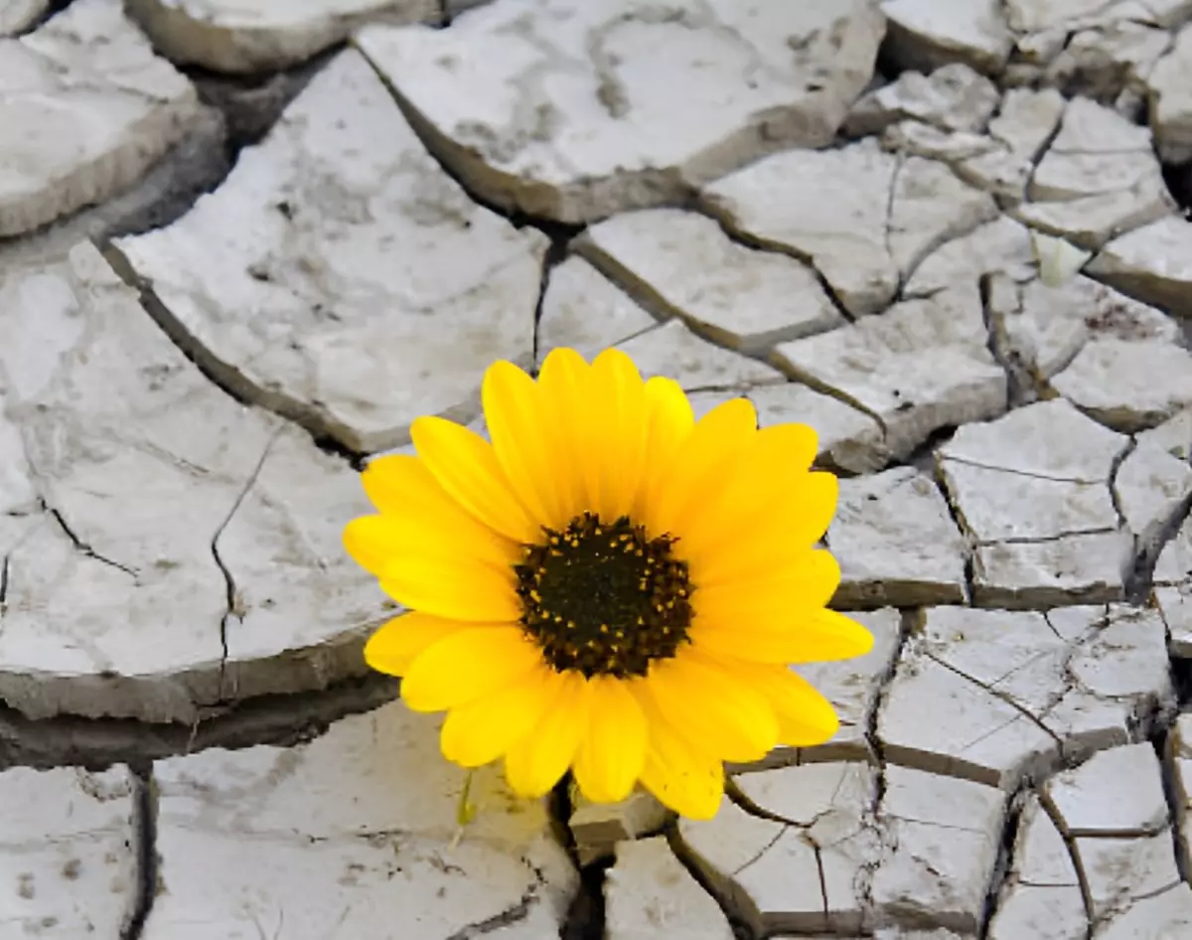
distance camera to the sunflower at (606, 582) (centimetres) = 28.2
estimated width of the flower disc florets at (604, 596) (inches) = 0.9
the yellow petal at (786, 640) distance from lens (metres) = 0.277
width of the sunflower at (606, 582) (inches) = 2.6
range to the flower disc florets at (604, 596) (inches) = 11.1
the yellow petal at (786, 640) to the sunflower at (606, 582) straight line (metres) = 0.024
